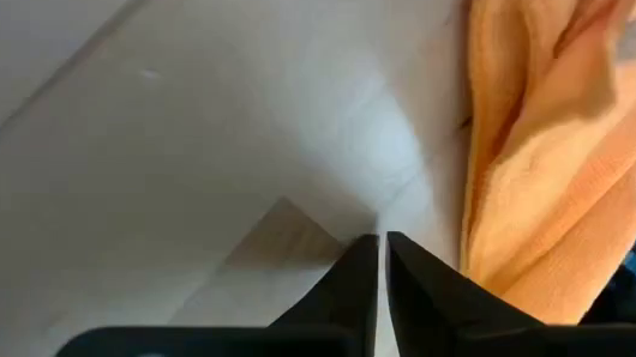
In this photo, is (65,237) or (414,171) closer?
(65,237)

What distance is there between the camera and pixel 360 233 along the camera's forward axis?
114 mm

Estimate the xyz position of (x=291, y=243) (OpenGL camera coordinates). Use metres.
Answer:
(-0.007, -0.017, -0.100)

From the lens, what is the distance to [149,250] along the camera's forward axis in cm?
7.9

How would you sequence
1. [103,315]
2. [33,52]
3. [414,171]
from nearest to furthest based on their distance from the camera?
1. [33,52]
2. [103,315]
3. [414,171]

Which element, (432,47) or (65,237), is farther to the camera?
(432,47)

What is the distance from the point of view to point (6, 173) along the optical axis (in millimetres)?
60

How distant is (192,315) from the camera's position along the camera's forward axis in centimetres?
9.3

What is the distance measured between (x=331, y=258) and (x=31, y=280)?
0.07m

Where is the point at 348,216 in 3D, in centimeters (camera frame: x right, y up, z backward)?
(0.9, -1.0, -10.7)

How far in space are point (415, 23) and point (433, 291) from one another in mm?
61

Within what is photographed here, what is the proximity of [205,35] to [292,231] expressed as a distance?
0.05m

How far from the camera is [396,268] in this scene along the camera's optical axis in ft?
0.28

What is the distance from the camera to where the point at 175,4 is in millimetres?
63

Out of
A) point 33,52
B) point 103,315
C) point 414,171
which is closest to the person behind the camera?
point 33,52

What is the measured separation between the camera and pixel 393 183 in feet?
0.37

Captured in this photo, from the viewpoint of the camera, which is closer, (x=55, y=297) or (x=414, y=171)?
(x=55, y=297)

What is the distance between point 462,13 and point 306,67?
4.5 centimetres

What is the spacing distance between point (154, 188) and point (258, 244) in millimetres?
30

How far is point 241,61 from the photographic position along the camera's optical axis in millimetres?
73

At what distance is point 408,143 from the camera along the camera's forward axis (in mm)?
107

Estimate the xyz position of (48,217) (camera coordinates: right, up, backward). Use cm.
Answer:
(-4.4, -0.6, -6.6)

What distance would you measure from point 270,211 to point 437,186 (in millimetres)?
58
